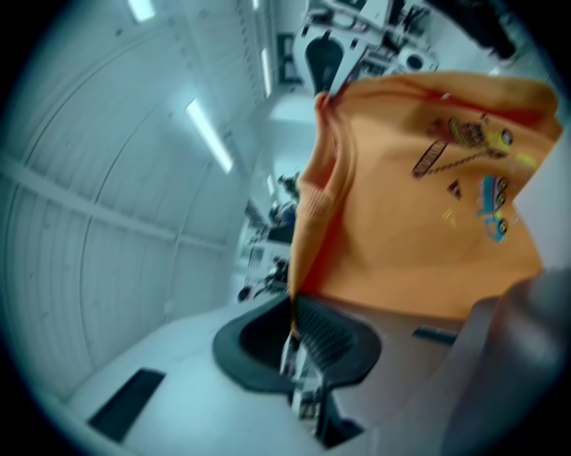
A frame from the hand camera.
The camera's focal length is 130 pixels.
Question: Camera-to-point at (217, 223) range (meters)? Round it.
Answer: 2.6

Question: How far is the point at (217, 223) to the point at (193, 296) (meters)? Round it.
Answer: 1.5

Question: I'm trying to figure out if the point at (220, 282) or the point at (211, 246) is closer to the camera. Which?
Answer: point at (211, 246)

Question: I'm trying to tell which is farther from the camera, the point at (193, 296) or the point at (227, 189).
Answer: point at (227, 189)

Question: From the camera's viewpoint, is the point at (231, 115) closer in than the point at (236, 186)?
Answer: yep

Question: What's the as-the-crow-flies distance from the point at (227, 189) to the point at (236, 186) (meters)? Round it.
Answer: 0.4

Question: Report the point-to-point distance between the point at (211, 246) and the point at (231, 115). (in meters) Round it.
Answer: 2.6

